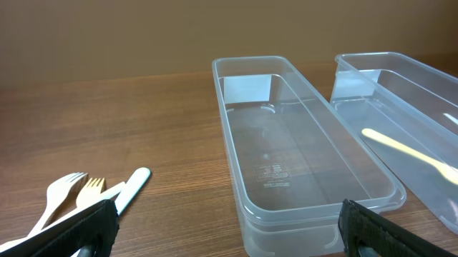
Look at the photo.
[request] Would the left-right distance between the pale fork at pixel (x=66, y=184) and the yellow spoon at pixel (x=382, y=138) start shrinking if the pale fork at pixel (x=66, y=184) rolled toward the right of the picture?
[reply] yes
[request] Moving a pointer rightward across the image, is the pale fork at pixel (x=66, y=184) reached after the yellow spoon at pixel (x=382, y=138)?
[reply] no
